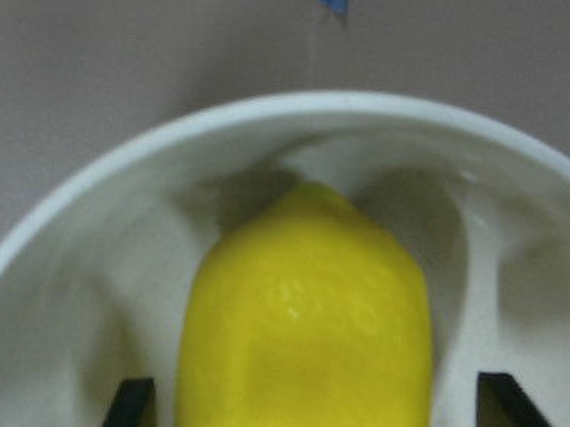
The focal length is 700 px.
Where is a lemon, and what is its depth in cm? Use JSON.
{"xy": [304, 387], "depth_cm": 13.7}
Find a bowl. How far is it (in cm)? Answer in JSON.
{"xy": [557, 292], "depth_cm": 16.6}
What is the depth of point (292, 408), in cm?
13.7
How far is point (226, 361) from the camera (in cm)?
14.0
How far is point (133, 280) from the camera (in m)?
0.187
